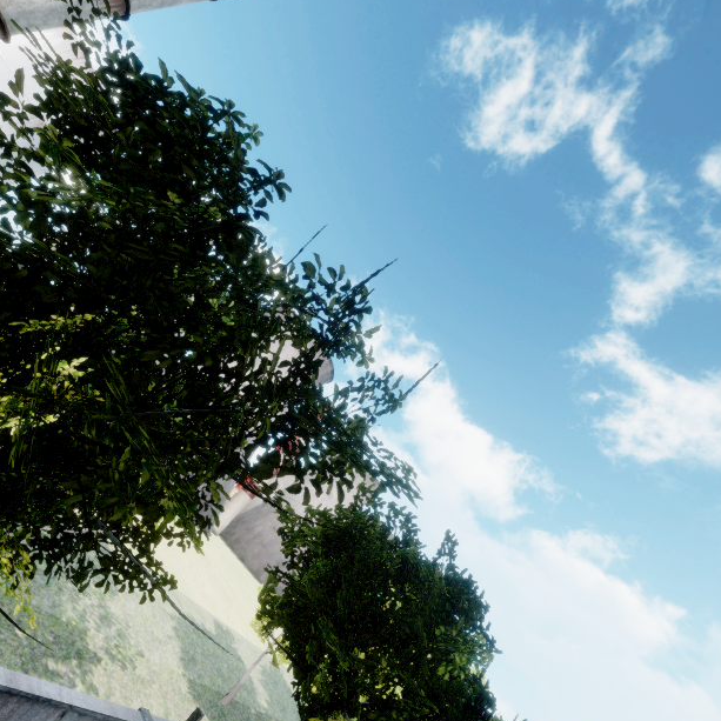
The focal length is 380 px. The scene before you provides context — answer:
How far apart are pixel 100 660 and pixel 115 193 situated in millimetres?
14836

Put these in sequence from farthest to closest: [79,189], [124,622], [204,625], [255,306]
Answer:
[204,625] > [124,622] > [255,306] > [79,189]

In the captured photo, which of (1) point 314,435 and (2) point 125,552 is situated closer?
(1) point 314,435

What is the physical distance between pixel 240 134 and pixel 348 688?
14.2m

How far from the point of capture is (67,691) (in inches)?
111

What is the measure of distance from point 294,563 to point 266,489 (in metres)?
11.8

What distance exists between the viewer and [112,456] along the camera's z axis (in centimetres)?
423

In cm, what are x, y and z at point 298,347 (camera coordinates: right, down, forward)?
(-117, -24, 697)

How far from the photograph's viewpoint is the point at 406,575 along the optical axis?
552 inches

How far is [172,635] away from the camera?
18253 mm

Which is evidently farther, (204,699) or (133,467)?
(204,699)

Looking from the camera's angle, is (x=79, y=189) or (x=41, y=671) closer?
(x=79, y=189)

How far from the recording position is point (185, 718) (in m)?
13.3

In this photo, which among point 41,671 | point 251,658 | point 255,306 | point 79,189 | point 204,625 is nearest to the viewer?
point 79,189

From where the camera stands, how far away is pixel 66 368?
459cm

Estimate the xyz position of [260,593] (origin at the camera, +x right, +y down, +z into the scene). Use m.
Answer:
(-5.07, 11.71, 18.82)

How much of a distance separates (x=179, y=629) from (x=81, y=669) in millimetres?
10871

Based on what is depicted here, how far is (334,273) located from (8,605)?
12689mm

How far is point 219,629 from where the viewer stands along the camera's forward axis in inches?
1051

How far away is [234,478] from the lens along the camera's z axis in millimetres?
5705

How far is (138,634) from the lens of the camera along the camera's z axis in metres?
15.2

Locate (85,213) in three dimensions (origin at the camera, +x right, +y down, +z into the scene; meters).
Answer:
(-3.30, -1.76, 4.45)

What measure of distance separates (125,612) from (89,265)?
17630 millimetres
